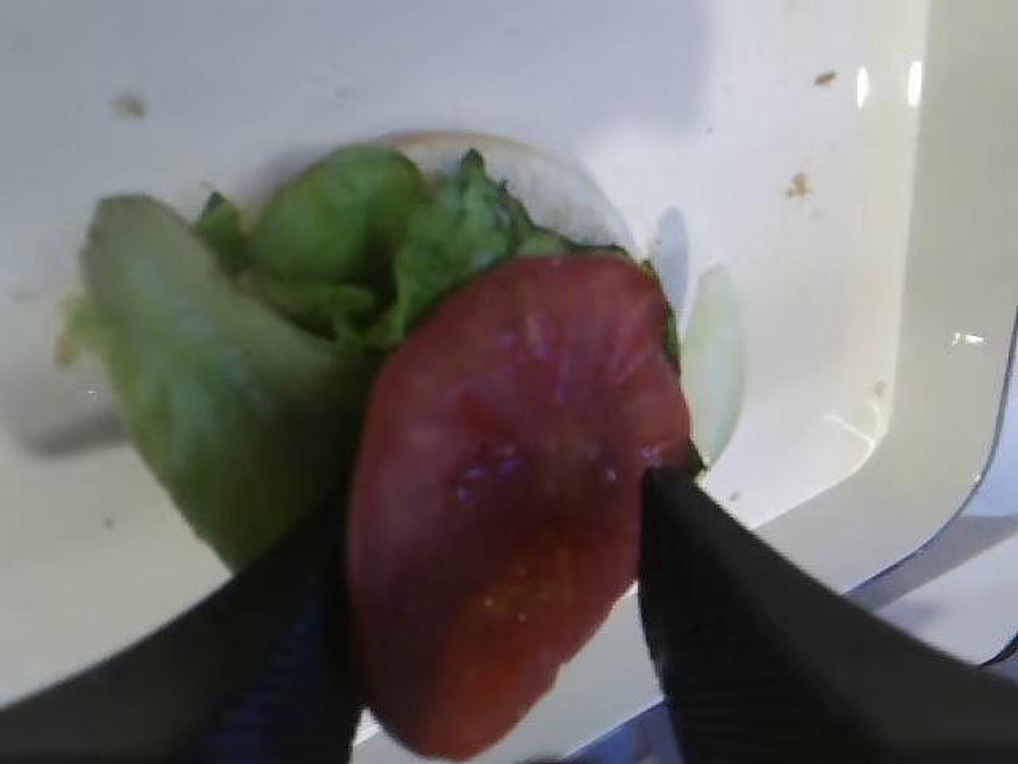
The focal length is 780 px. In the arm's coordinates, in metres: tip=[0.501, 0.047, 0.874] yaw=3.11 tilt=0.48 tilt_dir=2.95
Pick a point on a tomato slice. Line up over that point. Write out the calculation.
Tomato slice: pixel (509, 478)
Spot straight below the gripper: (517, 525)
Gap right in the image ≈ -0.007 m
Gap up in the image ≈ 0.018 m
Image right, in the arm's axes = (cos(yaw), sin(yaw)) = (cos(3.11), sin(3.11)) = (-1.000, 0.032)
Image up, in the arm's axes = (-sin(yaw), cos(yaw)) = (-0.032, -1.000)
Move = gap right × image right + gap up × image up = -0.007 × (-1.000, 0.032) + 0.018 × (-0.032, -1.000) = (0.006, -0.018) m
Goal = tip + move = (0.501, 0.047) + (0.006, -0.018) = (0.507, 0.029) m
Distance to move = √(0.006² + (-0.018)²) = 0.019 m
Lined up before the move (within 0.02 m)? 0.019 < 0.02, so yes
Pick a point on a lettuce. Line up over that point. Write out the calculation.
Lettuce: pixel (191, 400)
Spot straight below the gripper: (517, 525)
Gap right in the image ≈ -0.042 m
Gap up in the image ≈ 0.028 m
Image right, in the arm's axes = (cos(yaw), sin(yaw)) = (cos(3.11), sin(3.11)) = (-1.000, 0.032)
Image up, in the arm's axes = (-sin(yaw), cos(yaw)) = (-0.032, -1.000)
Move = gap right × image right + gap up × image up = -0.042 × (-1.000, 0.032) + 0.028 × (-0.032, -1.000) = (0.041, -0.029) m
Goal = tip + move = (0.501, 0.047) + (0.041, -0.029) = (0.542, 0.018) m
Distance to move = √(0.041² + (-0.029)²) = 0.050 m
Lined up before the move (within 0.02 m)? 0.050 ≥ 0.02, so no
